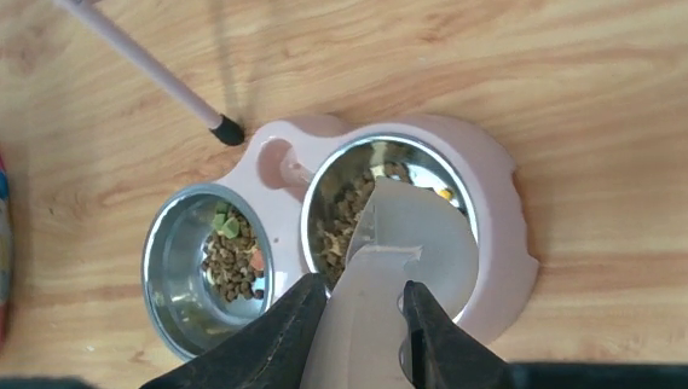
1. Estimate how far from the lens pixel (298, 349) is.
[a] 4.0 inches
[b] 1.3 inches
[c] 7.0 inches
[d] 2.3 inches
[a] 4.0 inches
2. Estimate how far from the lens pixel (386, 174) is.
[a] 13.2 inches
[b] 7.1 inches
[a] 13.2 inches
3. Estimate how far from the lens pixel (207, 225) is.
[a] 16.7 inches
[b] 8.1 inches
[a] 16.7 inches
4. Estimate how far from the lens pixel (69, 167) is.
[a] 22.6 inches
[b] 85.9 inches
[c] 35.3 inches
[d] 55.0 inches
[a] 22.6 inches
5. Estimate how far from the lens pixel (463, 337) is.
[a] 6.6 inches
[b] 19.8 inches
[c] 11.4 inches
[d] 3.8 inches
[d] 3.8 inches
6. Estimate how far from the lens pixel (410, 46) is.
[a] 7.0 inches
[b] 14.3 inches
[b] 14.3 inches
